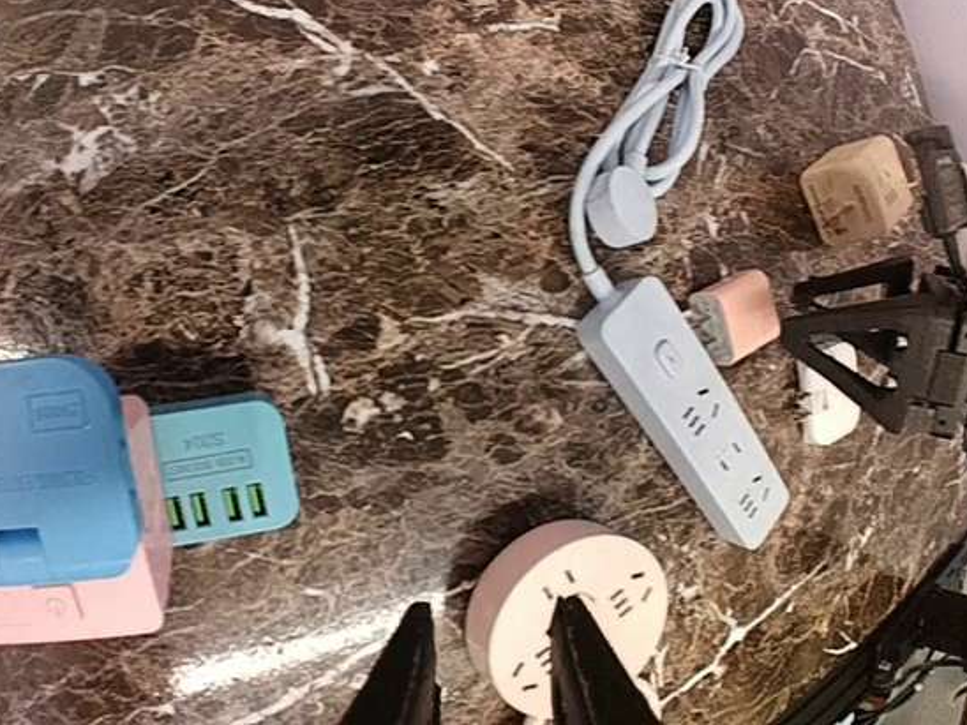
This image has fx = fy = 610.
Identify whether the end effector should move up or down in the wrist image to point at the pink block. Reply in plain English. To line up on the pink block, the camera view shows the gripper should go down.
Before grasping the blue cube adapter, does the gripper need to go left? yes
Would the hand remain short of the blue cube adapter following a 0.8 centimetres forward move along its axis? yes
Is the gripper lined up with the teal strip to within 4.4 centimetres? no
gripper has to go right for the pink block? no
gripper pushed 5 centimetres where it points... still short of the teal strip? yes
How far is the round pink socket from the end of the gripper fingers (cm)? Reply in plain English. The straight-line distance between the gripper tips and the round pink socket is 20.0 centimetres.
